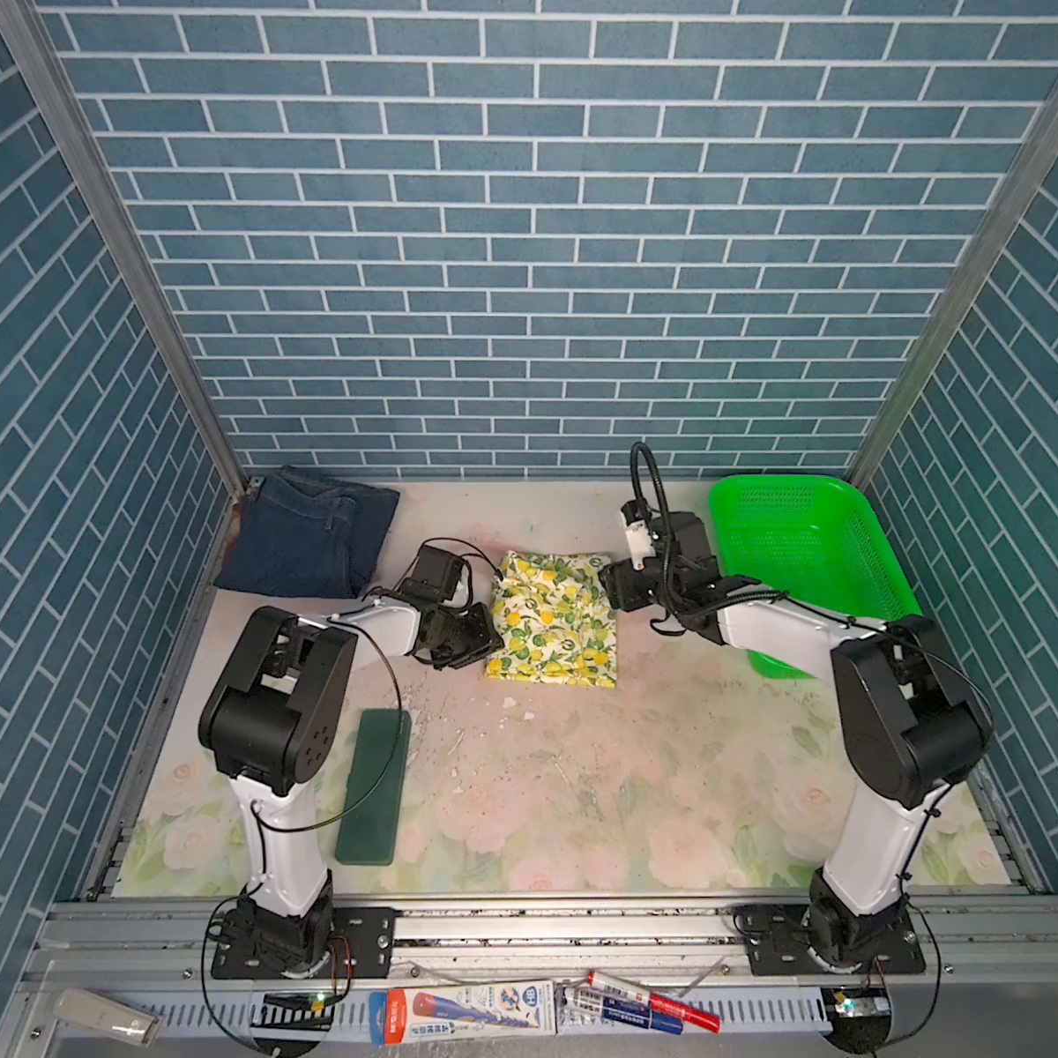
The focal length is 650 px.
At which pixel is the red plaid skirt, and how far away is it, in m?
(239, 510), 1.123 m
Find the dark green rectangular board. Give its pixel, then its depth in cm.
(369, 831), 81.1 cm
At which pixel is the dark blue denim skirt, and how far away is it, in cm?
(301, 532), 107.6 cm
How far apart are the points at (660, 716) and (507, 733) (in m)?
0.22
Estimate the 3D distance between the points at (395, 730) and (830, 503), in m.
0.81
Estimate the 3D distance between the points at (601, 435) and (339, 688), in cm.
78.6
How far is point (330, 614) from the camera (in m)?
0.59
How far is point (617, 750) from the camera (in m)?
0.91
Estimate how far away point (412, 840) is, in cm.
83.0
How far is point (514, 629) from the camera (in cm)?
99.9
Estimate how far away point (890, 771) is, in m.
0.51
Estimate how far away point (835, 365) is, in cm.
108.2
